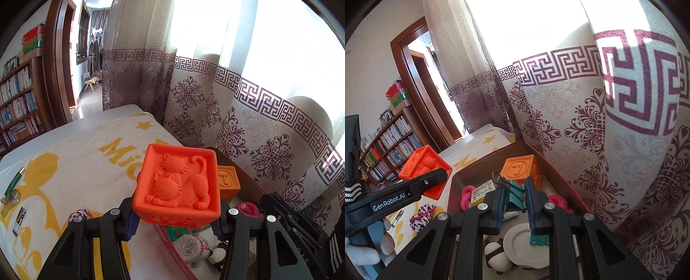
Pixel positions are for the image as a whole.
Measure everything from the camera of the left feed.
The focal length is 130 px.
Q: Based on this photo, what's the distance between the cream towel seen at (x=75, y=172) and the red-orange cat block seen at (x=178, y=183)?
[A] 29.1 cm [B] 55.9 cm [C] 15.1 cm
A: A
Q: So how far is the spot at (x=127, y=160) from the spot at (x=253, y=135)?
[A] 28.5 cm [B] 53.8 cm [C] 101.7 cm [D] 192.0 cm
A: A
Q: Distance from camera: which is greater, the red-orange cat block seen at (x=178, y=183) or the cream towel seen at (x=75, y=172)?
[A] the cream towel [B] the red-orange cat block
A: A
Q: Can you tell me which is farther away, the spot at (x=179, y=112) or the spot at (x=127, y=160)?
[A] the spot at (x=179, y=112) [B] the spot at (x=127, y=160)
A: A
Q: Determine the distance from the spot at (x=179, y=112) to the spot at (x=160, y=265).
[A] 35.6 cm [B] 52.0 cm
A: B
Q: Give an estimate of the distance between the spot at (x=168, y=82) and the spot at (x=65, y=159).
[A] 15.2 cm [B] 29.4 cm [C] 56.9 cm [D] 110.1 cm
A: C
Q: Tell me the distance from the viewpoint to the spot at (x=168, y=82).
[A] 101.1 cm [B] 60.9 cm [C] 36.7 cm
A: B
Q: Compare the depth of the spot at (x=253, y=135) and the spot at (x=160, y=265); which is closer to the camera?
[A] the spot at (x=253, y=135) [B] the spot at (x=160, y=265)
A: B
